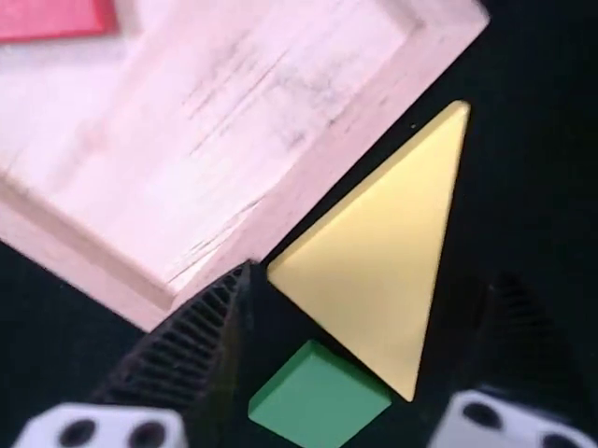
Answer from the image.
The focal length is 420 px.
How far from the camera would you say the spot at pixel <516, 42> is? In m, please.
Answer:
I'd say 0.107 metres.
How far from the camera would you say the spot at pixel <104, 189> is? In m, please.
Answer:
I'd say 0.120 metres.
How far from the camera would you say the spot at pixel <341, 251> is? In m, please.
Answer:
I'd say 0.128 metres.
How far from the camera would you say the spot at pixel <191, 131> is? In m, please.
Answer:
I'd say 0.114 metres.
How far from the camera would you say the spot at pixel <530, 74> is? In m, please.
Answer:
I'd say 0.110 metres.
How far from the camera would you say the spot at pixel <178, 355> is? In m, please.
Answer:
I'd say 0.093 metres.
